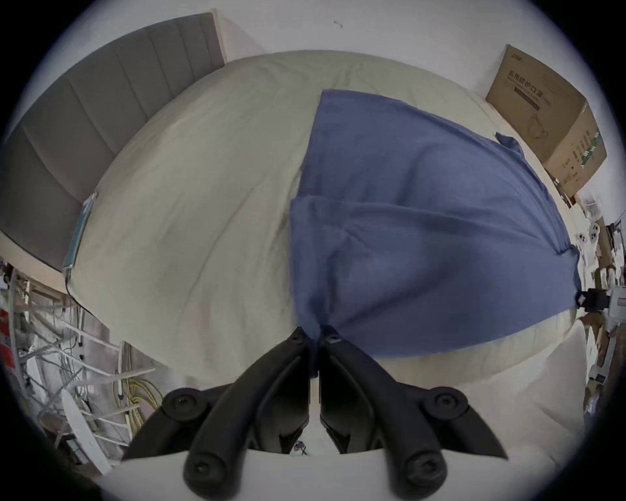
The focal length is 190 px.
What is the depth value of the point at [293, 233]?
approx. 5.6 inches

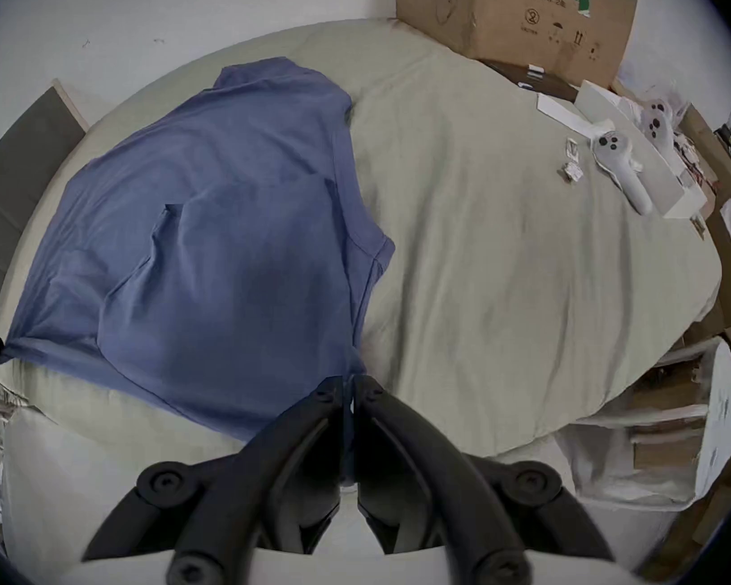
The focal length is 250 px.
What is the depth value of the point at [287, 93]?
approx. 10.8 inches

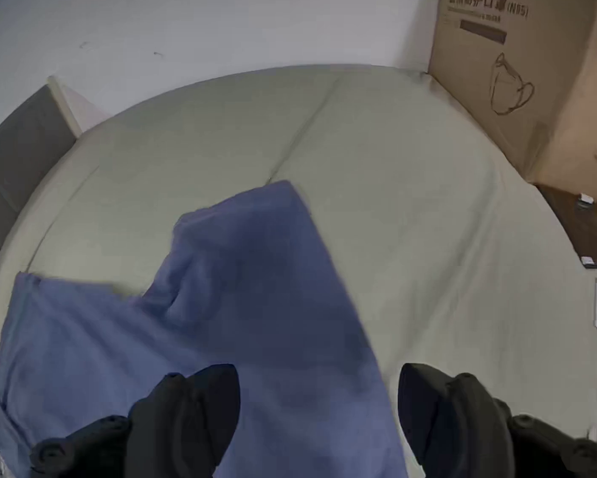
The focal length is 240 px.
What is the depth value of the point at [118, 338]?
approx. 7.1 inches

